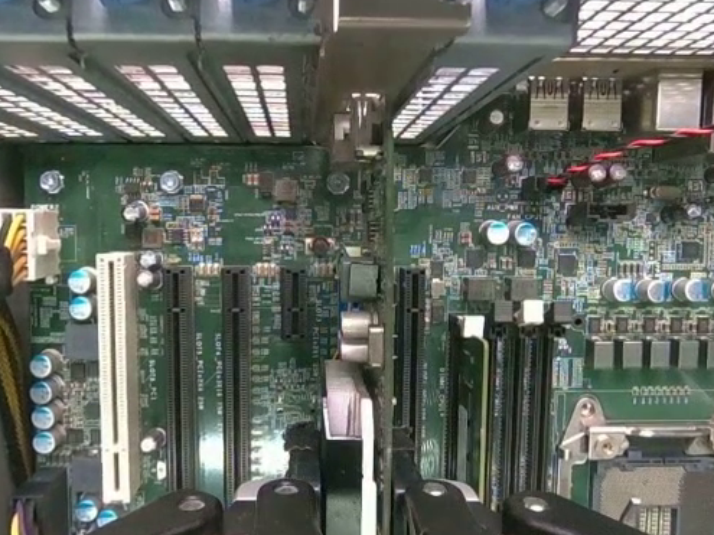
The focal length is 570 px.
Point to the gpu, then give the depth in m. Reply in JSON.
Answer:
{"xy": [349, 417], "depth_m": 0.126}

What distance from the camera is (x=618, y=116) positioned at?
0.632 feet

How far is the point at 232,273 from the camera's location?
196 millimetres

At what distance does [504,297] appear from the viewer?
0.207m

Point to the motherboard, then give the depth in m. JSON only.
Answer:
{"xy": [245, 208], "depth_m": 0.198}

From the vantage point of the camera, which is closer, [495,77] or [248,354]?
[495,77]

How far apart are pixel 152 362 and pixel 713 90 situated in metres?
0.203

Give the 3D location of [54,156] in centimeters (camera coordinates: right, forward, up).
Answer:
(-10.6, 19.0, 3.9)

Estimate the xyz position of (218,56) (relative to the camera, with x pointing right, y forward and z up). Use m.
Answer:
(-0.025, 0.099, 0.037)

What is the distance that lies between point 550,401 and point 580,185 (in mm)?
78

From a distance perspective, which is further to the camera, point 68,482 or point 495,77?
point 68,482

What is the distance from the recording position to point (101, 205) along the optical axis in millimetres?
193

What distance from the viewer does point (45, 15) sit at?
86 mm

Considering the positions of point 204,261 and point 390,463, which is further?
point 204,261

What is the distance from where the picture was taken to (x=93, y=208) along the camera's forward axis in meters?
0.193

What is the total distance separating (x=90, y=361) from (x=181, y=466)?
0.050 m

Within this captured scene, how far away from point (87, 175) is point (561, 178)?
159 millimetres

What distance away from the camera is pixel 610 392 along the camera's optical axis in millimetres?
215

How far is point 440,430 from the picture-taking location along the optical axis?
0.685 ft
